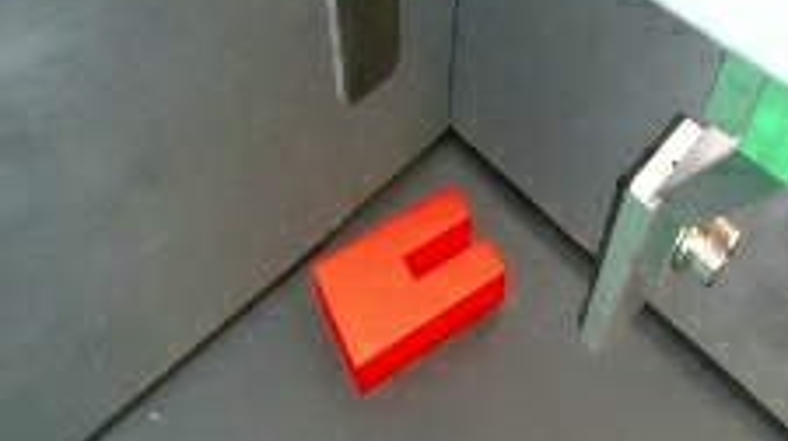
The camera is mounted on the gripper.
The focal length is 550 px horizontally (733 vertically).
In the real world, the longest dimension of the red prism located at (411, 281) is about 9.7 centimeters.
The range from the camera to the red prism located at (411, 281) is 32.5 centimeters.
